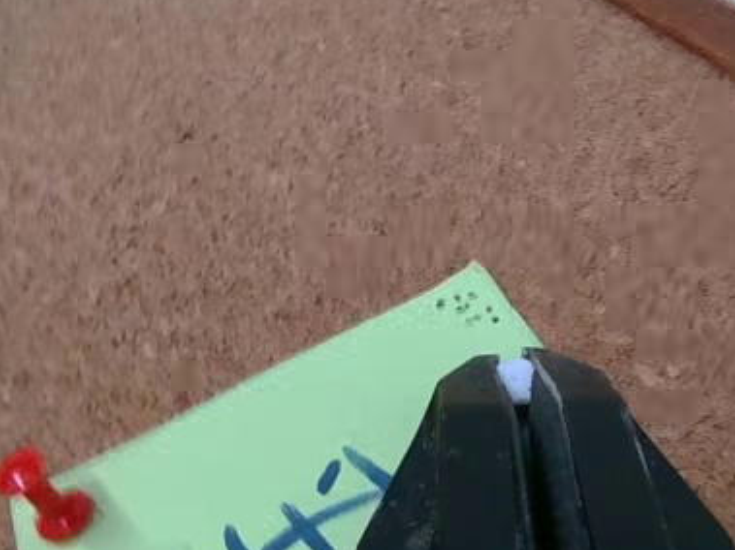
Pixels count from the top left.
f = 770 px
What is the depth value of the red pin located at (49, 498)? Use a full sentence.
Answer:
Along the camera's viewing axis, the red pin located at (49, 498) is 10.2 cm out.
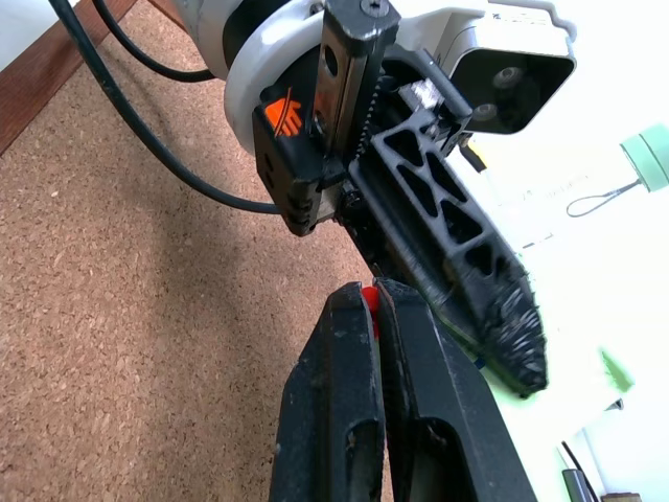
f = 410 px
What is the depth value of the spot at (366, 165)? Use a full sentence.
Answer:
Along the camera's viewing axis, the spot at (366, 165) is 11.1 cm out.
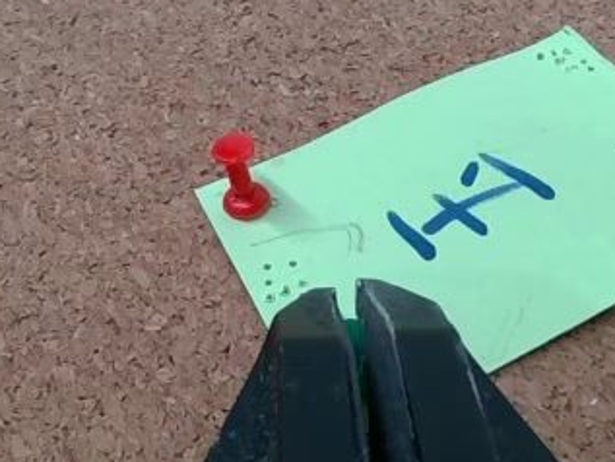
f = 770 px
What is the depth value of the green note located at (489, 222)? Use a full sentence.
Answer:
Along the camera's viewing axis, the green note located at (489, 222) is 12.3 cm out.
